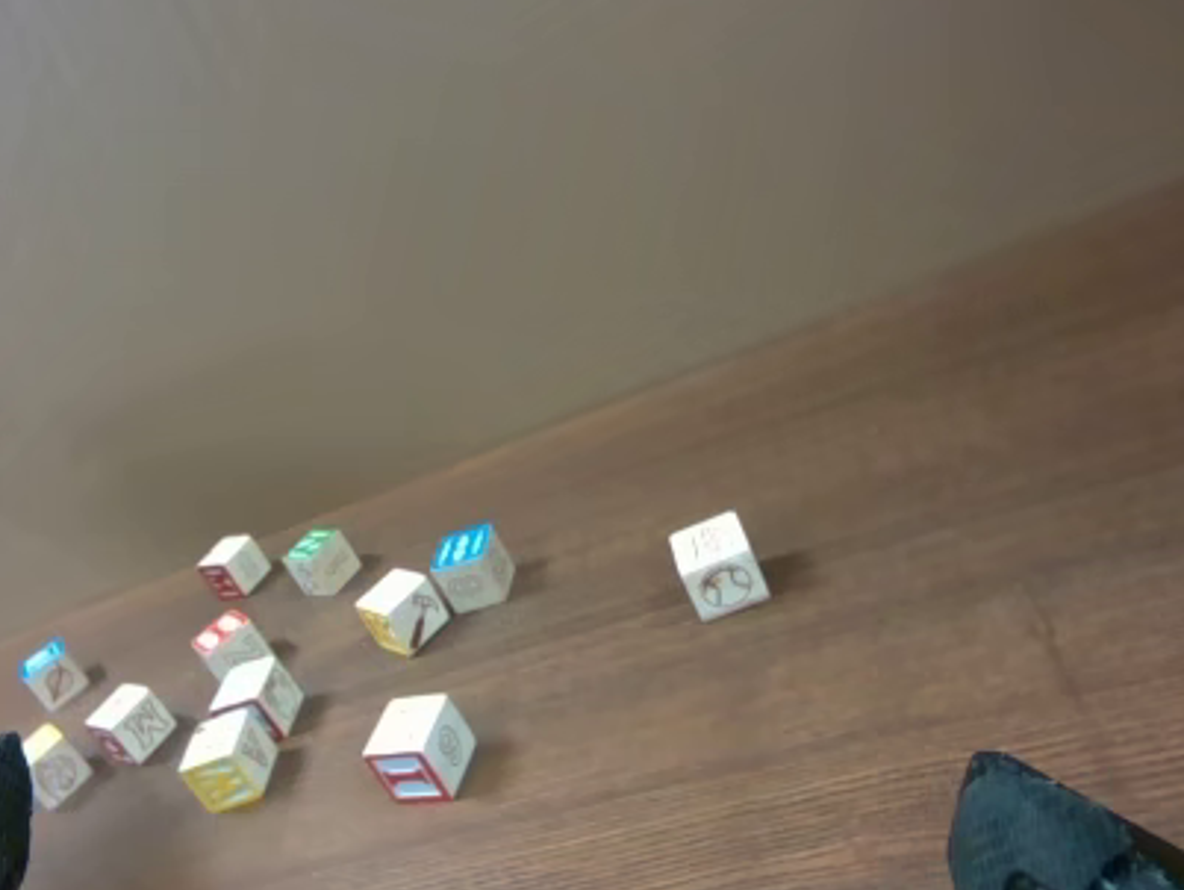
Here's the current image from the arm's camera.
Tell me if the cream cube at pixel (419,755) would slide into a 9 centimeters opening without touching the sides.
yes
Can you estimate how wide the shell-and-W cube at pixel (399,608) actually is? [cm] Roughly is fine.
4 centimeters
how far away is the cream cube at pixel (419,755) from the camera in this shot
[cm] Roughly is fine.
36 centimeters.
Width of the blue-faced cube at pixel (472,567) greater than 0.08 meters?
no
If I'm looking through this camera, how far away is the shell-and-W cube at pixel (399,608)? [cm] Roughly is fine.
Its depth is about 47 centimeters.
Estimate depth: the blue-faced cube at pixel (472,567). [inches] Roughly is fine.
Maybe 19 inches.
